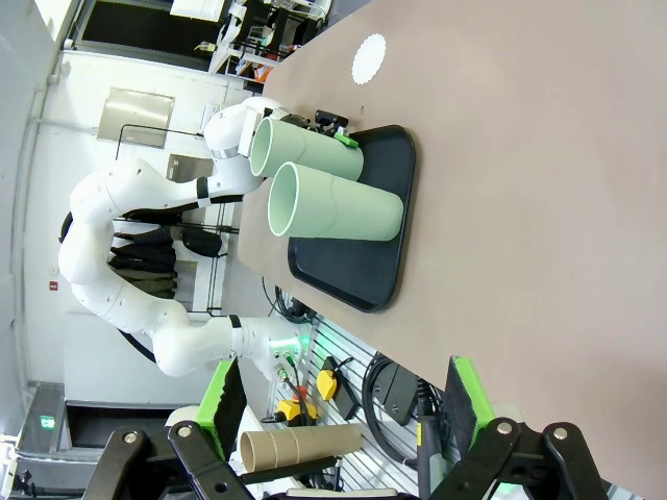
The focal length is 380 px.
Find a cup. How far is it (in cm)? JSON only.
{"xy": [314, 203], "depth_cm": 40.5}
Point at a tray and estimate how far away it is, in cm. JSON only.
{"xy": [355, 271], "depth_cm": 56.9}
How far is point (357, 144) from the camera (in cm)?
58.6
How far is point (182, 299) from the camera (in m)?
4.119
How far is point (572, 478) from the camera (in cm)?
6.9
